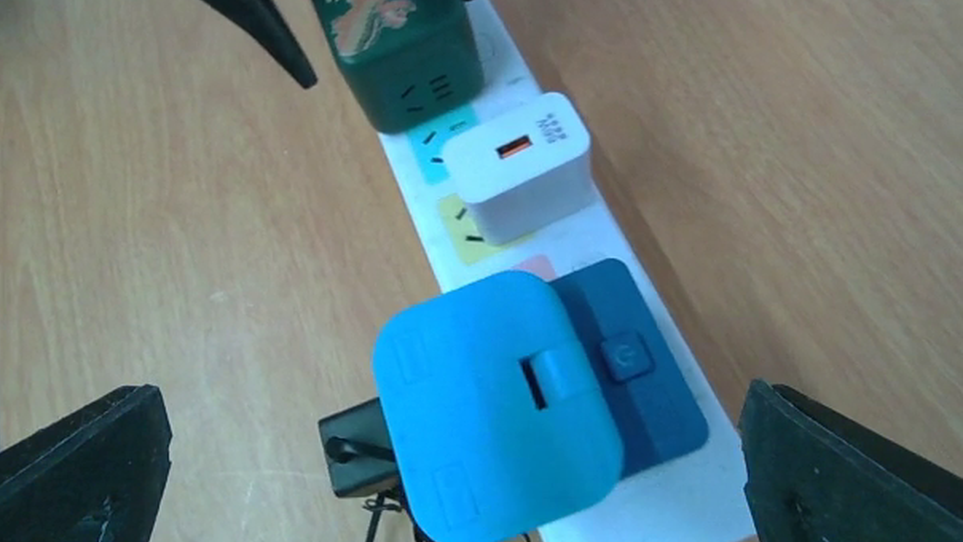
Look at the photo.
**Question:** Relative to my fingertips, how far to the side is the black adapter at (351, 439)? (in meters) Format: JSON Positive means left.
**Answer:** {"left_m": 0.032}

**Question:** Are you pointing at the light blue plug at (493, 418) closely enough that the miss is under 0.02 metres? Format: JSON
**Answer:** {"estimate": false}

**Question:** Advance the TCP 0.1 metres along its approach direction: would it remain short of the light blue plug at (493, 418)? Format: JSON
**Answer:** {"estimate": false}

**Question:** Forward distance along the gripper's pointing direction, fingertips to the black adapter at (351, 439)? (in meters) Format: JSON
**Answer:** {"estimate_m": 0.072}

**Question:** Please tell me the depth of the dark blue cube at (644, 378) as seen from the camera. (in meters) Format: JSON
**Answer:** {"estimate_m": 0.175}

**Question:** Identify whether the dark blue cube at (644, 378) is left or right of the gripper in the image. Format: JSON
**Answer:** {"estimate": "right"}

